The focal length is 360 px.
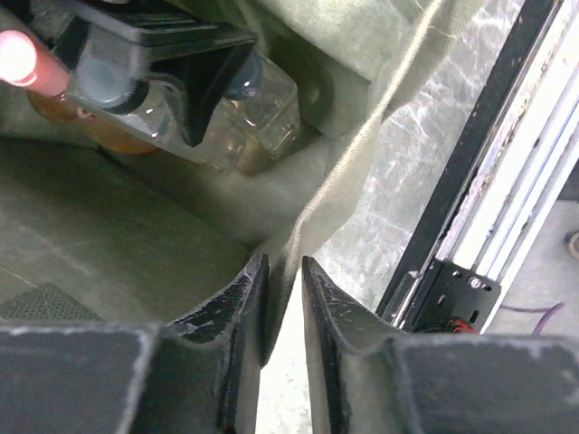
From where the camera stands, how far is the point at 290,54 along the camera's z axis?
0.299 metres

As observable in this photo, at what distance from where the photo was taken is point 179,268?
272 mm

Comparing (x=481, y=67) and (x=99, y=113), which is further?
(x=481, y=67)

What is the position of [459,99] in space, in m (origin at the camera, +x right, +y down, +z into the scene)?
(0.186, -0.130, 0.383)

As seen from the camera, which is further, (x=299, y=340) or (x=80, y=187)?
(x=299, y=340)

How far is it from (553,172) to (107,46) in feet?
1.434

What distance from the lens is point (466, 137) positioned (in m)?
0.390

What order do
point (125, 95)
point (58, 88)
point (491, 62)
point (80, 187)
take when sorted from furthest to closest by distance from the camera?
point (491, 62), point (80, 187), point (58, 88), point (125, 95)

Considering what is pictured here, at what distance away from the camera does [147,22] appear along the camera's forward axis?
12.3 cm

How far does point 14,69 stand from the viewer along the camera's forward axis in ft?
0.684

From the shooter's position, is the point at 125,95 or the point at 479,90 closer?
the point at 125,95

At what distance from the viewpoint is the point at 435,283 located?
15.46 inches

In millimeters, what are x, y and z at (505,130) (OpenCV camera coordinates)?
(237, -97, 383)

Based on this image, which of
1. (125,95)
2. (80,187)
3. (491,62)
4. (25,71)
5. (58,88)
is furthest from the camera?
(491,62)

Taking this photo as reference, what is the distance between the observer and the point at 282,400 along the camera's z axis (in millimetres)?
428

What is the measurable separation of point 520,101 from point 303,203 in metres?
0.260

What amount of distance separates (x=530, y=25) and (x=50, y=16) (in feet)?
1.469

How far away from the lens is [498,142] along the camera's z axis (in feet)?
1.262

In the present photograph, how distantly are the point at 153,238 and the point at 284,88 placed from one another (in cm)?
15.7

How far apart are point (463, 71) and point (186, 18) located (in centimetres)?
33.5

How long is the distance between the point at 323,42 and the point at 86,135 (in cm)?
27.4

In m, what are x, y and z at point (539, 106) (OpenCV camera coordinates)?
(0.270, -0.122, 0.377)

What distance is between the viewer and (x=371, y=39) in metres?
0.181
